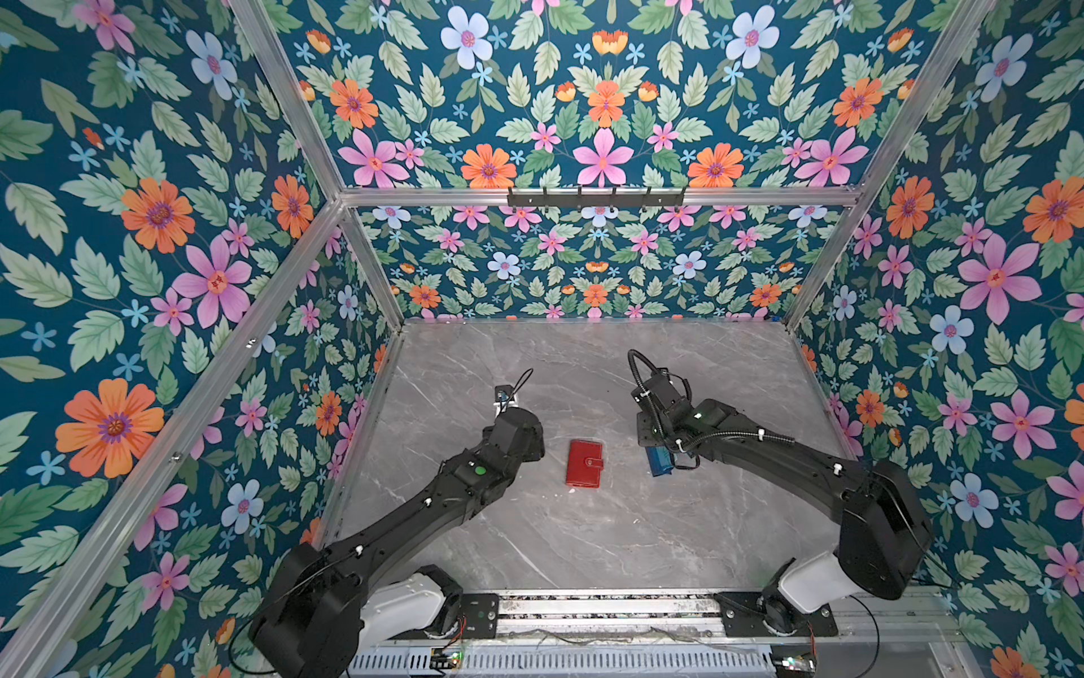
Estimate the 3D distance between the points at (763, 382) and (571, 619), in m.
0.740
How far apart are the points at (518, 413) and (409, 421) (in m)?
0.488
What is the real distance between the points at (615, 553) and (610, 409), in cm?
33.8
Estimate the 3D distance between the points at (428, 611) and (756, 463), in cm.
52.6
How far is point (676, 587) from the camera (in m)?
0.796
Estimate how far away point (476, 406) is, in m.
1.053
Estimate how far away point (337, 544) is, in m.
0.453
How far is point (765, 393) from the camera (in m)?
1.071
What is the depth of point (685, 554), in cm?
83.0
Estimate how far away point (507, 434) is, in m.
0.629
